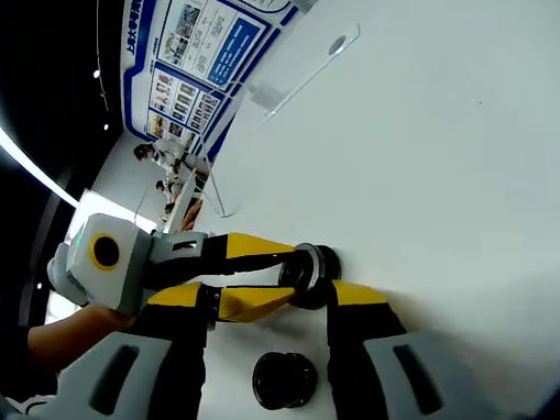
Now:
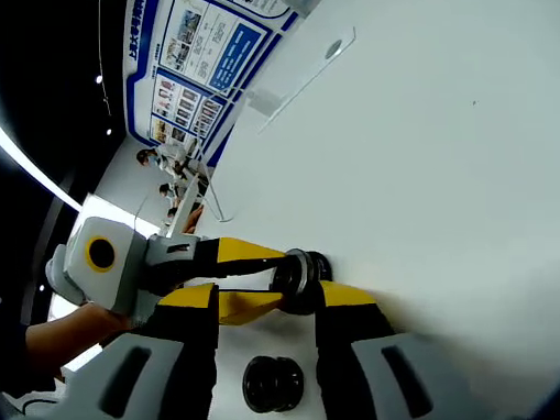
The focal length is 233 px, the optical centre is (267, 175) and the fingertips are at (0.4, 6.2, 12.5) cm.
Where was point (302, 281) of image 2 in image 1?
[314, 275]
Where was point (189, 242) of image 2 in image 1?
[196, 239]
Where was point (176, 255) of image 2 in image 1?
[182, 252]
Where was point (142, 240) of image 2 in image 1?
[146, 237]
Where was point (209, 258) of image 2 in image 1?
[218, 255]
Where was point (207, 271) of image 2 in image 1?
[213, 268]
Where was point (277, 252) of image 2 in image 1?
[287, 246]
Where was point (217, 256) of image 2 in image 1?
[226, 252]
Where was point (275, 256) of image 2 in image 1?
[285, 251]
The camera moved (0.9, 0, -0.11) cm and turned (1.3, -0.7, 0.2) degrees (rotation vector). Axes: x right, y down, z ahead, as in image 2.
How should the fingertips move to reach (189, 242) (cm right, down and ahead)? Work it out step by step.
Match in image 1: (196, 239)
Lens distortion: too large to triangulate
Depth ≈ 16.9 cm
Right of the camera ≈ -6.0 cm
Down from the camera ≈ 5.2 cm
Offset = (right, down, depth) − fingertips = (-6.0, 5.2, 16.9) − (0.4, 6.2, 12.5) = (-6.4, -1.0, 4.4) cm
Between the fingers? no
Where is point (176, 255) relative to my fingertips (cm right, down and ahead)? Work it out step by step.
Match in image 1: (182, 252)
Lens distortion: too large to triangulate
Depth ≈ 16.5 cm
Right of the camera ≈ -7.1 cm
Down from the camera ≈ 6.2 cm
Offset = (right, down, depth) − fingertips = (-7.1, 6.2, 16.5) − (0.4, 6.2, 12.5) = (-7.5, 0.0, 4.0) cm
Between the fingers? no
